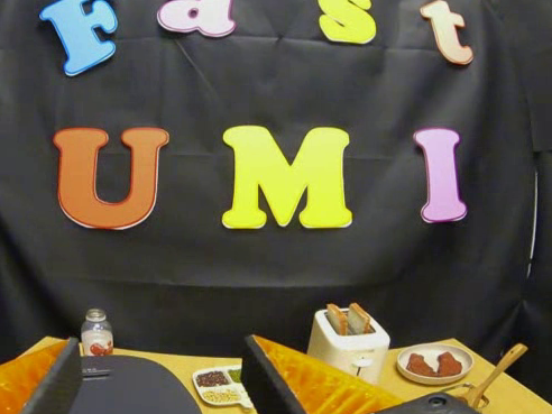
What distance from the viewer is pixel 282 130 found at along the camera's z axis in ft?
2.718

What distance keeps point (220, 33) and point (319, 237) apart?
2.066 ft

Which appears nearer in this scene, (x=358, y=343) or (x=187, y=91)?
(x=358, y=343)

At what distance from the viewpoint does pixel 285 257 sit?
0.829m

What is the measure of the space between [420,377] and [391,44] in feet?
3.068

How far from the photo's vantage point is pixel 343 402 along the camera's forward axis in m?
0.081

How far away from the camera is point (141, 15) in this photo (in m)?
0.783

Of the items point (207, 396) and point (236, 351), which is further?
point (236, 351)

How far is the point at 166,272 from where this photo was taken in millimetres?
775

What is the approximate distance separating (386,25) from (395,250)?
2.326 feet

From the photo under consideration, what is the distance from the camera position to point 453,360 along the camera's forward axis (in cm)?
67.5

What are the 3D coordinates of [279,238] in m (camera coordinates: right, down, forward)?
(0.011, 0.082, 0.829)

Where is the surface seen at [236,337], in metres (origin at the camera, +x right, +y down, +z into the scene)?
(-0.079, 0.352, 0.804)

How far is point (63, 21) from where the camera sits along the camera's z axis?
2.428ft

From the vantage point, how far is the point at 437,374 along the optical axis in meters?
0.631

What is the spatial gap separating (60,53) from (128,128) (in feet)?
1.128

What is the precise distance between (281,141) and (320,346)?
51.2cm

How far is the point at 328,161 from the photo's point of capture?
85.4 centimetres

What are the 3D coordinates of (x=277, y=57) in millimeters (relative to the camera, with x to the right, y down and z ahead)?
(23, -420, 834)

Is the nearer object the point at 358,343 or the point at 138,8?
the point at 358,343

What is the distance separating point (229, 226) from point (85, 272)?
36.7cm
